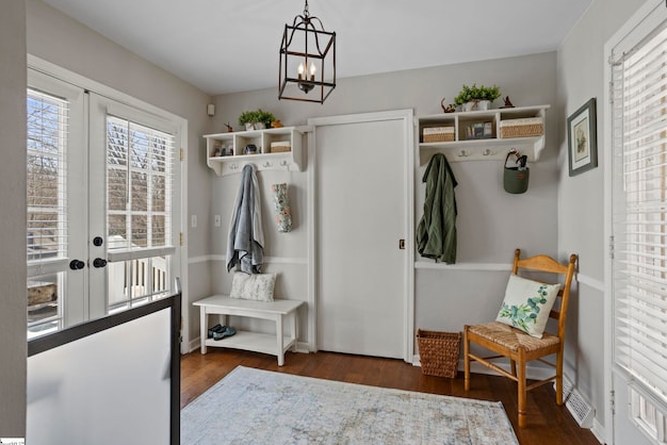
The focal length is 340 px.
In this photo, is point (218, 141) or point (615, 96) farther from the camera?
point (218, 141)

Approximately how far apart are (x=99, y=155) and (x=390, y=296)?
2.45 m

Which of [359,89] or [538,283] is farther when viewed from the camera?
[359,89]

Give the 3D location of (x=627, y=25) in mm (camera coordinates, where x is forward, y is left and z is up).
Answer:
(1594, -1394, 938)

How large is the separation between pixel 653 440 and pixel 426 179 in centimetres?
191

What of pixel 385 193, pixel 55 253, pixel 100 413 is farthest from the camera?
pixel 385 193

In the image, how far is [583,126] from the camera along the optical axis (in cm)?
205

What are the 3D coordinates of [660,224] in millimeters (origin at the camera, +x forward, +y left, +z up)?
(1366, -1325, -7)

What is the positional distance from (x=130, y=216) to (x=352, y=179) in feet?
5.89

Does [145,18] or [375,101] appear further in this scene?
[375,101]

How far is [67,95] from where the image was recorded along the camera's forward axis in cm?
212

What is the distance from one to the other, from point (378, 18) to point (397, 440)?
2518 millimetres

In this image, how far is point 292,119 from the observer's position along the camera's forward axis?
125 inches

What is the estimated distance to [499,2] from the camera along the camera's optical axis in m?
1.98

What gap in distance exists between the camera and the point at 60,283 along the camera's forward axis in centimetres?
212

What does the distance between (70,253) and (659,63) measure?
3.23m

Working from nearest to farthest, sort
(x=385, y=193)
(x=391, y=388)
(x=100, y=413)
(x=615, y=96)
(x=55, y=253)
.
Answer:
(x=100, y=413) → (x=615, y=96) → (x=55, y=253) → (x=391, y=388) → (x=385, y=193)

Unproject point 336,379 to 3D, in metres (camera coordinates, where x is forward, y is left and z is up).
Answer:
(2.59, -0.02, -1.20)

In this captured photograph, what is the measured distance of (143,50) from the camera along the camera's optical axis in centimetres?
255

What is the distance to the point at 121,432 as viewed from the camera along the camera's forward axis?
113 centimetres

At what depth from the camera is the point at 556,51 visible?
2.53 meters

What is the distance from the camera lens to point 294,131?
2.95 meters

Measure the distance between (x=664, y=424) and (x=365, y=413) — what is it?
1.42 m
